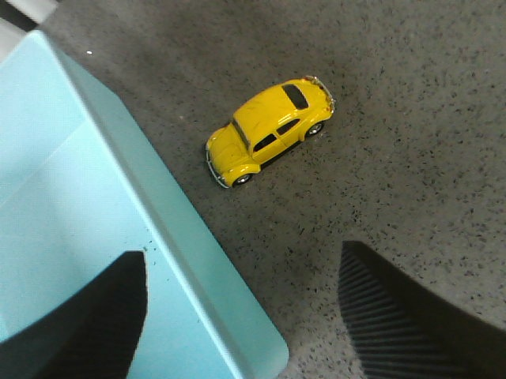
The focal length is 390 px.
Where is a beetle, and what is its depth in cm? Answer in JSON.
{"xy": [269, 130], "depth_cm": 28.0}
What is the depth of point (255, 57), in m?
0.348
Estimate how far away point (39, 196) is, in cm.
40.3
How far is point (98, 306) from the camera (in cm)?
8.2
